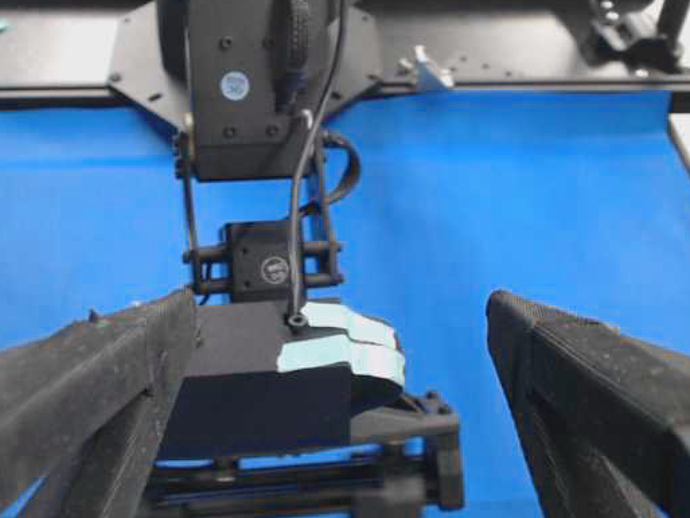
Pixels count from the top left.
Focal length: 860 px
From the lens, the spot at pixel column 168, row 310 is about 14.8 cm away.
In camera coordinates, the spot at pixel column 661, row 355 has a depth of 11.8 cm.
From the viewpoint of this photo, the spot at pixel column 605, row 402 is 10.4 cm away.
